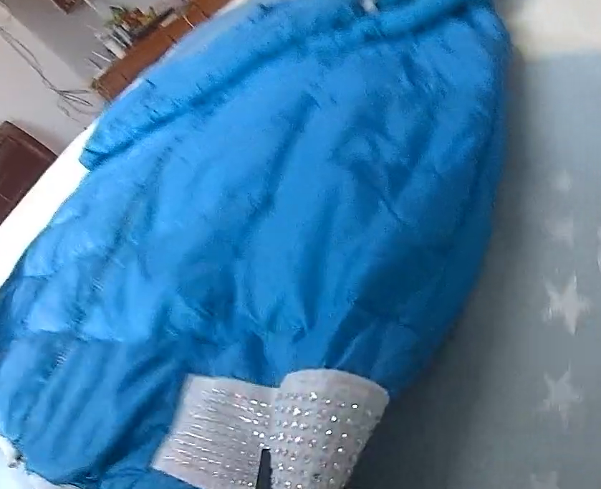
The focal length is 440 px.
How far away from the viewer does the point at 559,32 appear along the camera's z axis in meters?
0.219

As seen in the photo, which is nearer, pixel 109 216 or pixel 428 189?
pixel 428 189

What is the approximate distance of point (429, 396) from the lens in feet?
0.382

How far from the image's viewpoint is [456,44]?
8.42 inches

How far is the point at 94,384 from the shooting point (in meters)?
0.179

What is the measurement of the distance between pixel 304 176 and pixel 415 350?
0.283ft

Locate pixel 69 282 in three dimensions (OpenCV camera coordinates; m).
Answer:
(-0.153, 0.019, 0.263)

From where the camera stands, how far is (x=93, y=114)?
2.816 m

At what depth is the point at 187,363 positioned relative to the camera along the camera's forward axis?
156 millimetres

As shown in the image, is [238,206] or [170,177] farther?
[170,177]

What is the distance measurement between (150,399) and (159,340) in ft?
0.083

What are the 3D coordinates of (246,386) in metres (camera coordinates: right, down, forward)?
(-0.018, 0.046, 0.137)

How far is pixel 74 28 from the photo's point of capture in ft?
8.949

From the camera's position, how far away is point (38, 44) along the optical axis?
2507mm

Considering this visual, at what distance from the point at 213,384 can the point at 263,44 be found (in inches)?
11.21

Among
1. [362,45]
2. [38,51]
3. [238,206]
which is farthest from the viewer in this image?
[38,51]

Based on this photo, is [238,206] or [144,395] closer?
[144,395]

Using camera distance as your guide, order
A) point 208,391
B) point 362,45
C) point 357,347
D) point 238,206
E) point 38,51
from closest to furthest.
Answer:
point 357,347 → point 208,391 → point 238,206 → point 362,45 → point 38,51

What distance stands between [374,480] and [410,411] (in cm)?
2.2

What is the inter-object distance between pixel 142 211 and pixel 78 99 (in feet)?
10.053

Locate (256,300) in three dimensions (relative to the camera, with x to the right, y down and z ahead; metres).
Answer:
(-0.015, 0.019, 0.150)

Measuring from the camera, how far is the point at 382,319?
123 mm

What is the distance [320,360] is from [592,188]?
0.112 meters
